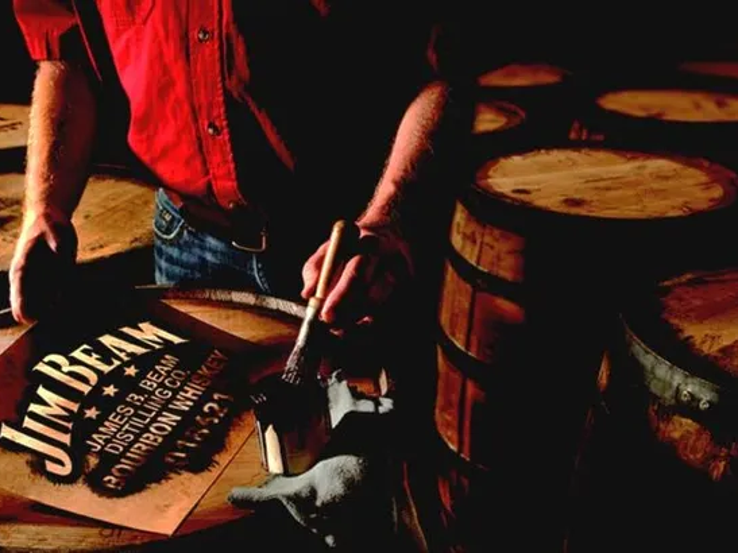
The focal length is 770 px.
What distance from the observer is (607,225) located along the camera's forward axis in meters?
1.86

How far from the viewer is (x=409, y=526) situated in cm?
226

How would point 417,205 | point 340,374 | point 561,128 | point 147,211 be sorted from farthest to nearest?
point 561,128 > point 147,211 > point 417,205 > point 340,374

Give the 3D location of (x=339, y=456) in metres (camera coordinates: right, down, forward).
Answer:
(-0.04, 0.27, 1.18)

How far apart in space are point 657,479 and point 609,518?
0.55ft

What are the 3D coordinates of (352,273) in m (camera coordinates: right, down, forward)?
(-0.03, -0.01, 1.45)

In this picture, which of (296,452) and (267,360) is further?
(267,360)

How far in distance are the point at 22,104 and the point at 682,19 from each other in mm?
3937

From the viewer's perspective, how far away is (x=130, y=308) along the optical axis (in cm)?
178

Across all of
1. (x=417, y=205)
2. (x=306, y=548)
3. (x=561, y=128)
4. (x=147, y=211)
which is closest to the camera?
(x=306, y=548)

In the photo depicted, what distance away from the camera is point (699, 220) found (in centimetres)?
185

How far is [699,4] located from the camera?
482cm

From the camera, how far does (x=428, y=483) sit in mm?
2606

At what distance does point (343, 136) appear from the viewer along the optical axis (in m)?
1.97

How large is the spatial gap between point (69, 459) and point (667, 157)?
1893 millimetres

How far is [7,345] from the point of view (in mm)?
1728

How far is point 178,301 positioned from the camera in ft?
6.05

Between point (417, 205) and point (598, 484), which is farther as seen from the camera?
point (417, 205)

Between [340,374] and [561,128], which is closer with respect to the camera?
[340,374]

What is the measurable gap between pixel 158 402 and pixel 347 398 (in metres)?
0.39

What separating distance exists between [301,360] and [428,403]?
142cm

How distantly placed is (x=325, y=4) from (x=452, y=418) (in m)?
1.30

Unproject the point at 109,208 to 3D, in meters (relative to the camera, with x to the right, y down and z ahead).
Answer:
(-0.81, -0.21, 2.55)
